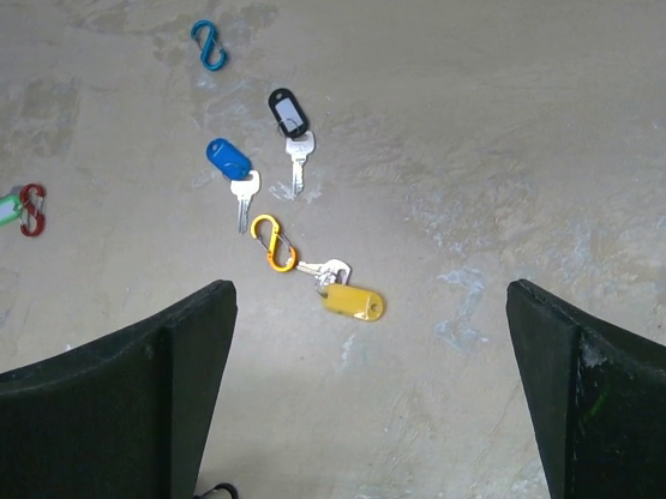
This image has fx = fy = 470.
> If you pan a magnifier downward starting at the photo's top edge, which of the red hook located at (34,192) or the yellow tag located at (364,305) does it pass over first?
The red hook
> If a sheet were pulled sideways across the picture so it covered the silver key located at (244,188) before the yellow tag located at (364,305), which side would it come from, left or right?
Left
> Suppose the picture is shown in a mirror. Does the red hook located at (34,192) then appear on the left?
No
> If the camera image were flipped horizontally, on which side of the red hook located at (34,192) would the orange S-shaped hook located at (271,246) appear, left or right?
Left
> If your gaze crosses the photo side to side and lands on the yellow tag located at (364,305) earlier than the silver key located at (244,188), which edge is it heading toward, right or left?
Left
